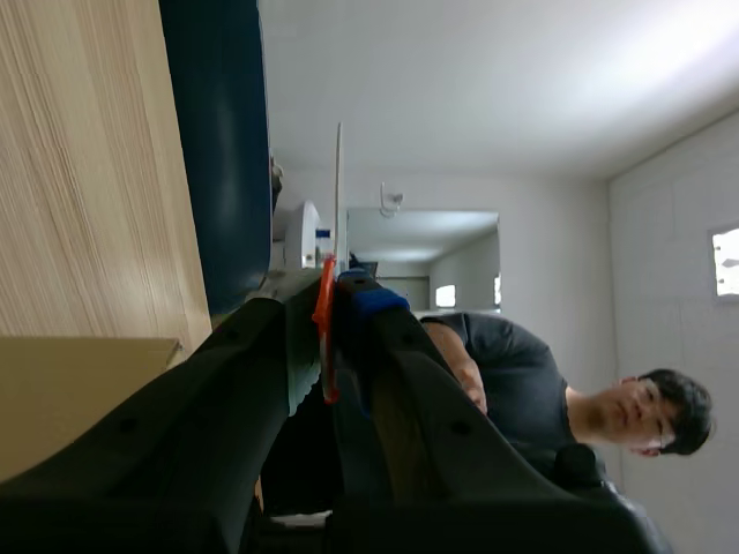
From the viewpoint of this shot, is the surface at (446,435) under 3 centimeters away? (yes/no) no
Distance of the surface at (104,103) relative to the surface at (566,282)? 2.812 meters
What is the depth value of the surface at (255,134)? 0.565 meters
